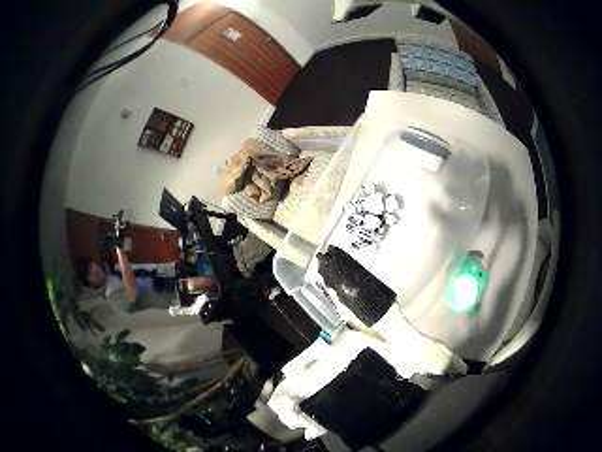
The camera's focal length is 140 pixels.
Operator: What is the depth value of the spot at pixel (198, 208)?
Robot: Roughly 1.049 m.
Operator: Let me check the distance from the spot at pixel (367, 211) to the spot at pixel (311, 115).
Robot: The distance is about 2.016 m.
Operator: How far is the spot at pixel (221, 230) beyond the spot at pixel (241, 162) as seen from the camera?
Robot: 1.675 m.
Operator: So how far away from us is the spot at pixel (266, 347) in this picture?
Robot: Its depth is about 1.065 m.
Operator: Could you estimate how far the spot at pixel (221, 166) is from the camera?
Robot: 2.039 m.
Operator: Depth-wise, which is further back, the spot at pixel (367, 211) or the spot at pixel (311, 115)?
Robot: The spot at pixel (311, 115) is the farther one.
